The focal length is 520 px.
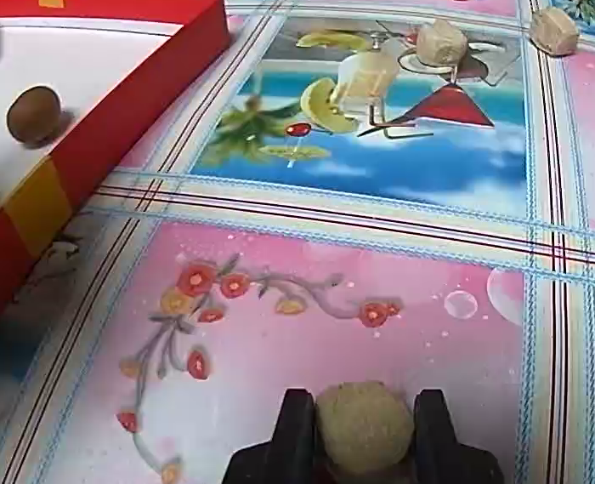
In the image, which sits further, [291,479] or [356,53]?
[356,53]

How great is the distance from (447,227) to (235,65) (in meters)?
0.131

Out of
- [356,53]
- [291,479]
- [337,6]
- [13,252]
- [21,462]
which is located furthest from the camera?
[337,6]

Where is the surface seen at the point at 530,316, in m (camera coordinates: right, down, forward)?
(0.065, 0.020, 0.135)

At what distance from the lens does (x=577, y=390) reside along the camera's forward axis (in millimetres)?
119

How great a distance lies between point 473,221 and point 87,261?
12.6 cm

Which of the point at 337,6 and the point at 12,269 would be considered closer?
the point at 12,269

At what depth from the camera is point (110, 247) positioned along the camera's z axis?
16.8cm

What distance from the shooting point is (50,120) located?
197 mm

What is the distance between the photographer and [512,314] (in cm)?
13.6

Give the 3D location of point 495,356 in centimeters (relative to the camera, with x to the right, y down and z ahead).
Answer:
(5.2, 3.0, 12.8)

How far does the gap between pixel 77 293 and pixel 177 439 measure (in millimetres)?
62

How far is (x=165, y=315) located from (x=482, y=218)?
10.2 cm

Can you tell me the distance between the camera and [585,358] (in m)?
0.124

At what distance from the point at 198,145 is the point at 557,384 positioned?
0.148m

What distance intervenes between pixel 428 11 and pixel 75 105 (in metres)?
0.180

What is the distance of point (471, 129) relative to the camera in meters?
0.186

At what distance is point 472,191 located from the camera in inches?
6.54

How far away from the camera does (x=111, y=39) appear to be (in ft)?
0.828

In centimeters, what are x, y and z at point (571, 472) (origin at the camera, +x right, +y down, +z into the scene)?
(6.5, 5.6, 10.5)

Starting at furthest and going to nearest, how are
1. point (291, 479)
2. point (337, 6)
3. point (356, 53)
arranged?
point (337, 6), point (356, 53), point (291, 479)

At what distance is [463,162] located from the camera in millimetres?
175

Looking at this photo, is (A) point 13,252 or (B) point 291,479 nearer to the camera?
(B) point 291,479
